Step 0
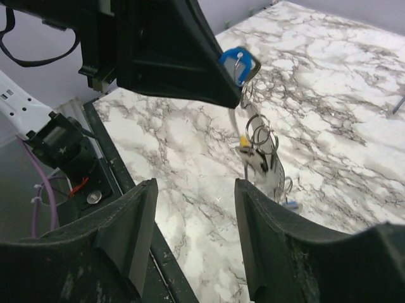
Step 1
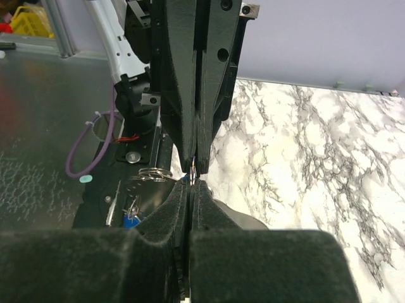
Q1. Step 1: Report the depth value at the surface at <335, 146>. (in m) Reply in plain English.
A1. Looks like 0.610 metres.

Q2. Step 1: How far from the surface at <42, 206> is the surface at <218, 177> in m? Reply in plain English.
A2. About 0.330 metres.

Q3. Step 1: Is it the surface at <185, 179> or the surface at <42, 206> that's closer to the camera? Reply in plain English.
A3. The surface at <185, 179>, it seems.

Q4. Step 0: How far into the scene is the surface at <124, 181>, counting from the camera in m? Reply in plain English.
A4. About 0.504 metres from the camera.

